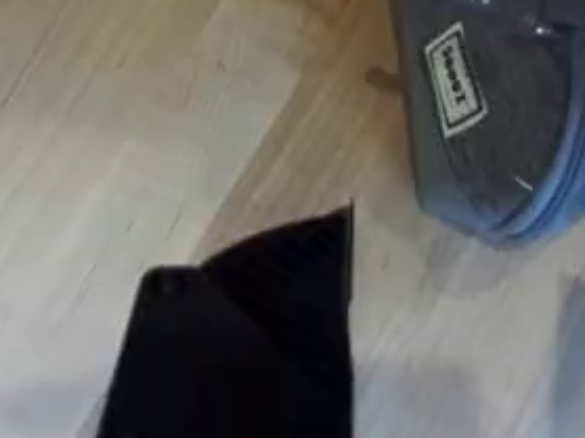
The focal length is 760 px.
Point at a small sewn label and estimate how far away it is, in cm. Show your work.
Location: (460, 101)
Opposite edges: (443, 33), (467, 129)
Size in pixels = √((467 - 443)² + (129 - 33)²) = 99 px
Actual size ≈ 3.7 cm
Distance = focal length · actual size / size in pixels = 760 · 3.7 / 99 = 28.4 cm
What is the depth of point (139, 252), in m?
0.29
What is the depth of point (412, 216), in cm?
30.5
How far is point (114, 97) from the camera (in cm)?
30.4
